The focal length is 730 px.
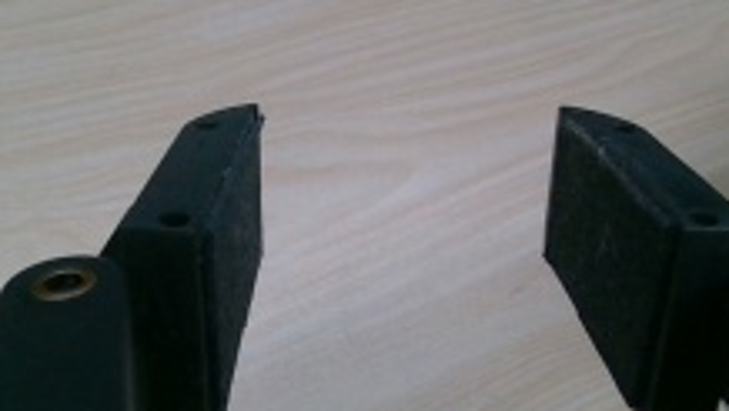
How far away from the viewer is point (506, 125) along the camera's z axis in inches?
11.40

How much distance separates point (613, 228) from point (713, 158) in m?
0.238

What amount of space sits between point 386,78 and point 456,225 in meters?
0.075

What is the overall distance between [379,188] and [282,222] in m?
0.038

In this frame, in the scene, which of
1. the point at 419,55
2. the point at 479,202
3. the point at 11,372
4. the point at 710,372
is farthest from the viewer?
the point at 419,55

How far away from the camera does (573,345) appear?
0.766 ft

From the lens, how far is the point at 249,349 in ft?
0.695

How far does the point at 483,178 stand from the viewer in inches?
10.62

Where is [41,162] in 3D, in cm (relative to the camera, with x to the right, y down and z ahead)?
(-10.7, -1.5, 23.9)

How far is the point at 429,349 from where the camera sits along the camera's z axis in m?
0.223

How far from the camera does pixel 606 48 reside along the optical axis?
334 mm

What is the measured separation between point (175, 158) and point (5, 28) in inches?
8.68

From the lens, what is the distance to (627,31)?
34.5 cm

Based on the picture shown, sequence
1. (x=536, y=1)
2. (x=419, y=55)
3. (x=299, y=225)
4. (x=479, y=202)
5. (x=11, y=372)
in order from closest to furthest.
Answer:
(x=11, y=372) < (x=299, y=225) < (x=479, y=202) < (x=419, y=55) < (x=536, y=1)

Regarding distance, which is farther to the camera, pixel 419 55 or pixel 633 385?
pixel 419 55

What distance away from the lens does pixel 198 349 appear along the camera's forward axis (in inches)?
3.27

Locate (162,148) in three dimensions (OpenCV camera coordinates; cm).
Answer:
(-7.0, -2.0, 25.0)

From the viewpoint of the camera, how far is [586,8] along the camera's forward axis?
0.351m

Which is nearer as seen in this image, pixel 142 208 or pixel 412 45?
pixel 142 208

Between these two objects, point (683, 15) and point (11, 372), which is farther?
point (683, 15)

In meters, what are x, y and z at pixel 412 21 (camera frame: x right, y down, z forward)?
(0.021, -0.082, 0.320)

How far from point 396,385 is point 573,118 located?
0.124 m

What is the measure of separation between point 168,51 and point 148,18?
21mm
